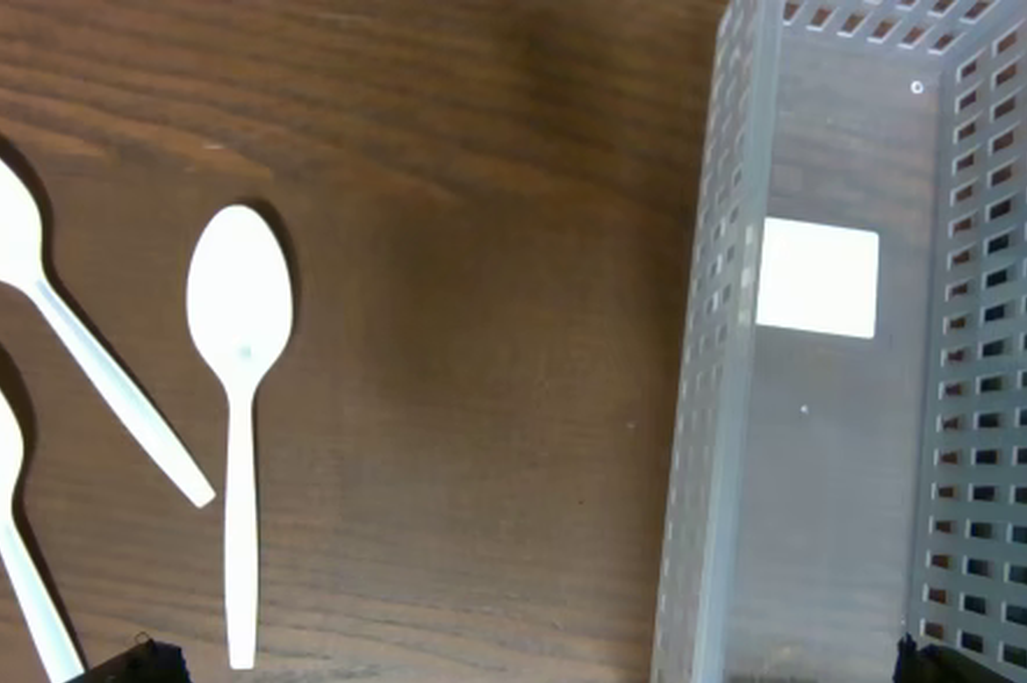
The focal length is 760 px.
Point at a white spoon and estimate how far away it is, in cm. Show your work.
Pixel: (238, 268)
Endpoints: (240, 207), (240, 667)
Size in pixels = 667 − 207 = 460 px
Physical size ≈ 17.2 cm
Distance from the camera = focal length × physical size ÷ size in pixels = 760 × 17.2 ÷ 460 = 28.4 cm
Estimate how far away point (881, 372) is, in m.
0.31
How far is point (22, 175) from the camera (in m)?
0.28
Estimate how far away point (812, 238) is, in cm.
31.3
